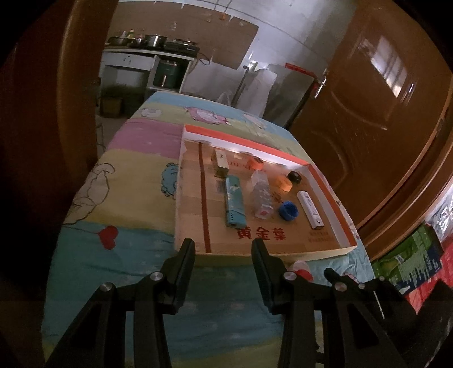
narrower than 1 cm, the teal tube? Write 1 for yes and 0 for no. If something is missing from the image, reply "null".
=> 0
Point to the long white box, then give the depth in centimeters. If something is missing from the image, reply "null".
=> (310, 209), 27.7 cm
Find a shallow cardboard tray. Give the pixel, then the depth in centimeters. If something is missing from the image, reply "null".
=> (302, 238), 24.0 cm
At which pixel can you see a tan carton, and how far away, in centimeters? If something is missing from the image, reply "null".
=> (221, 163), 25.2 cm
